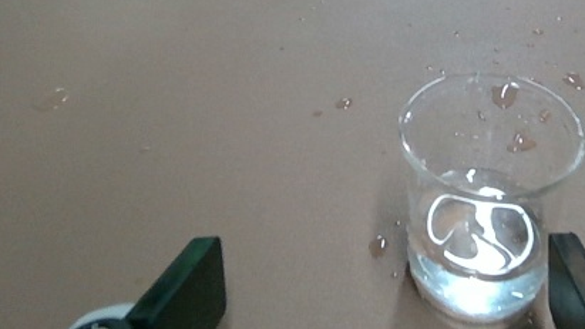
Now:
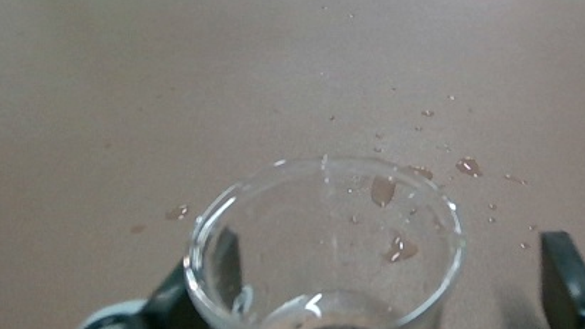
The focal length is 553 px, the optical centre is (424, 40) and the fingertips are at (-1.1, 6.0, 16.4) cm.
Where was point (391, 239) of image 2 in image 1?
[513, 136]
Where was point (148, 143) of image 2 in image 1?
[312, 47]
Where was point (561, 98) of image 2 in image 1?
out of view
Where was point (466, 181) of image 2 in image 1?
[570, 92]
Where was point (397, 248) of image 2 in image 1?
[517, 142]
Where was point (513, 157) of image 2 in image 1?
out of view
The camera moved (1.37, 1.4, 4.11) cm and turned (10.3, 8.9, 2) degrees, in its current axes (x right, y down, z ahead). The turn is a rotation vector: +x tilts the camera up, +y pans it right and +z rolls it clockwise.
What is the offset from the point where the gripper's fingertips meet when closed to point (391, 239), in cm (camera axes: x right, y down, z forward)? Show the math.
Match in image 1: (513, 136)
Lens distortion: small
Without the rotation = (513, 136) rotated by (-10.3, -8.9, -2) degrees = (433, 239)
Shift in x = 433 - 391 = 42 px
Pixels from centre = 433 - 424 = 9 px
Depth = (focal length * move right - pixels from centre * move ahead) / shift = (553 * 1.37 - 9 * 4.11) / 42 = (757.61 - 36.99) / 42 = 720.62 / 42 = 17.2 cm
Right of the camera = (x - centre x) * depth / focal length = (391 - 424) * 17.2 / 553 = -1.0 cm
Down from the camera = (y - centre y) * depth / focal length = (239 - 40) * 17.2 / 553 = 6.2 cm
From the fingertips = (right, down, depth) - fingertips = (-1.0, 6.2, 17.2) - (-1.1, 6.0, 16.4) = (0.1, 0.2, 0.8) cm
Is that point where the fingertips would close? maybe
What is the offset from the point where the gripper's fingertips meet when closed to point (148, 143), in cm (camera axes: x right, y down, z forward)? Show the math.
Match in image 1: (312, 47)
Lens distortion: small
Without the rotation = (312, 47) rotated by (-10.3, -8.9, -2) degrees = (218, 156)
Shift in x = 218 - 148 = 70 px
Pixels from centre = 218 - 424 = -206 px
Depth = (focal length * move right - pixels from centre * move ahead) / shift = (553 * 1.37 - (-206) * 4.11) / 70 = (757.61 - (-846.66)) / 70 = 1604.27 / 70 = 22.9 cm
Right of the camera = (x - centre x) * depth / focal length = (148 - 424) * 22.9 / 553 = -11.4 cm
Down from the camera = (y - centre y) * depth / focal length = (143 - 40) * 22.9 / 553 = 4.3 cm
From the fingertips = (right, down, depth) - fingertips = (-11.4, 4.3, 22.9) - (-1.1, 6.0, 16.4) = (-10.3, -1.7, 6.5) cm
Is that point where the fingertips would close? no
